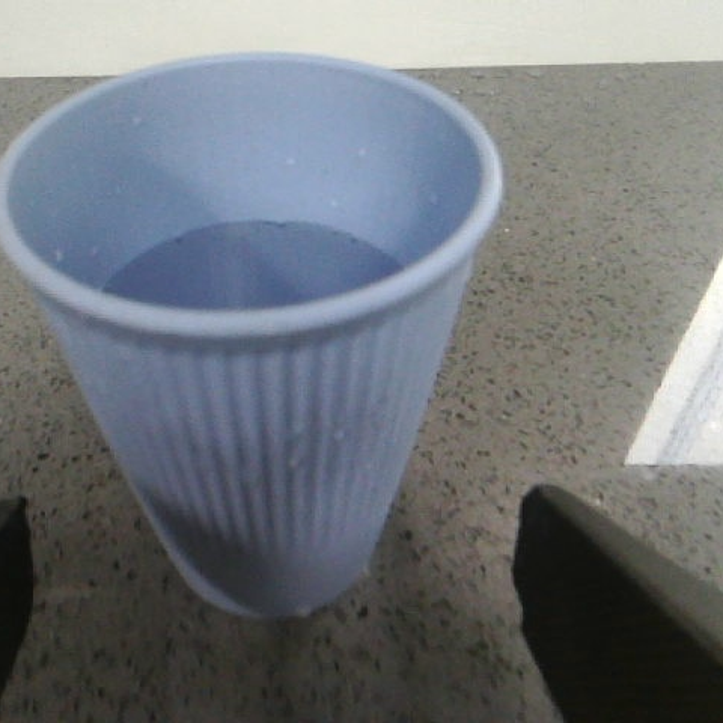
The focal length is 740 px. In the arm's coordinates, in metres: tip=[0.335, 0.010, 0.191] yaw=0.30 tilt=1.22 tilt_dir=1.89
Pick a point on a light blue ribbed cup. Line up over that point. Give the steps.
Light blue ribbed cup: pixel (259, 428)
Going straight down, the gripper lands at: (305, 720)
Gap right in the picture ≈ -0.001 m
Gap up in the picture ≈ 0.009 m
Picture right, in the arm's axes = (cos(yaw), sin(yaw)) = (cos(0.30), sin(0.30)) = (0.955, 0.296)
Picture up, in the arm's axes = (-sin(yaw), cos(yaw)) = (-0.296, 0.955)
Move = gap right · picture right + gap up · picture up = -0.001 · (0.955, 0.296) + 0.009 · (-0.296, 0.955) = (-0.004, 0.008) m
New position = tip + move = (0.335, 0.010) + (-0.004, 0.008) = (0.331, 0.018) m
Length of the move = √((-0.004)² + 0.008²) = 0.009 m
Lined up already (within 0.02 m)? 0.009 < 0.02, so yes
